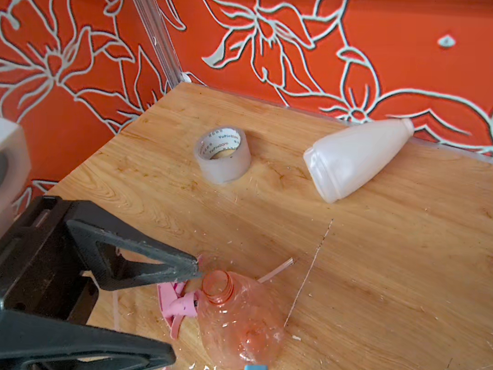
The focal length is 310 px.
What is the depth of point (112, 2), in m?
0.663
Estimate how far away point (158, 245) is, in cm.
18.8
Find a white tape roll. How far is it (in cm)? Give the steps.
Pixel: (224, 167)
Endpoints: (199, 164), (247, 145)
Span in pixels = sqrt((247 - 199)**2 + (164 - 145)**2) = 52 px
True span ~ 8.7 cm
Depth = focal length * true span / span in pixels = 310 * 8.7 / 52 = 51.9 cm
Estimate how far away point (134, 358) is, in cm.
15.1
